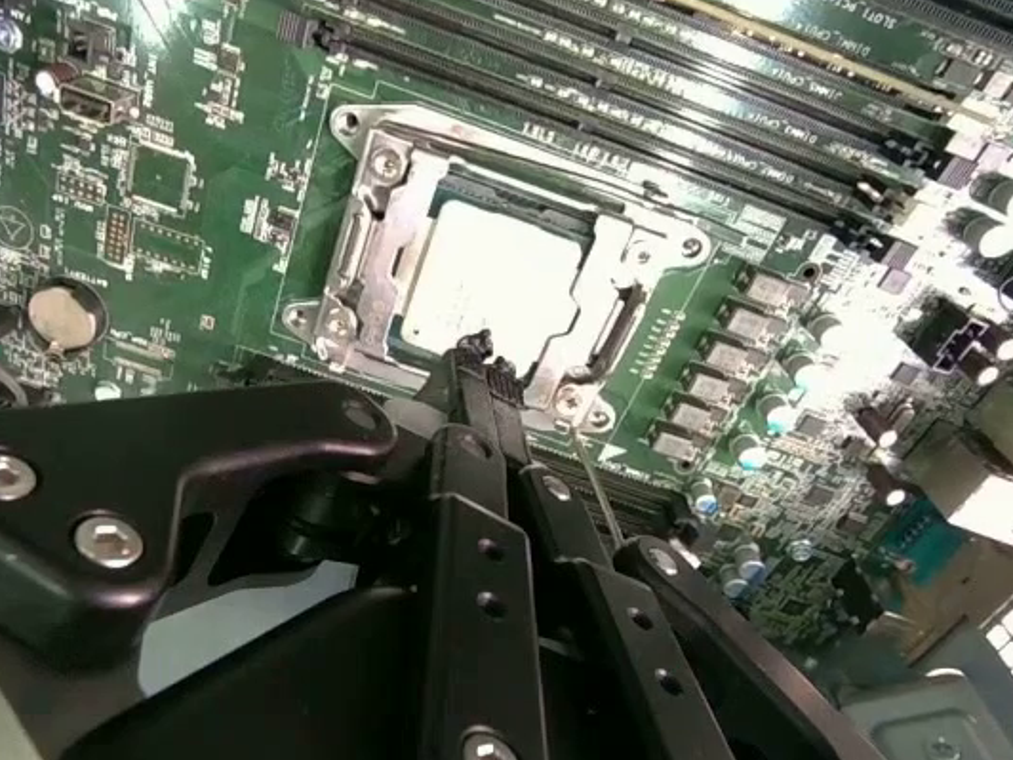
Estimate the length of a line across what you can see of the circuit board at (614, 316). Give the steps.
Real span ≈ 27.6 cm
Edge pixels: (21, 316), (1012, 316)
Apparent span = 1012 − 21 = 991 px
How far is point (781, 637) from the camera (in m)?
0.27
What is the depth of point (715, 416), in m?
0.22
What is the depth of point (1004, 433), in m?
0.20
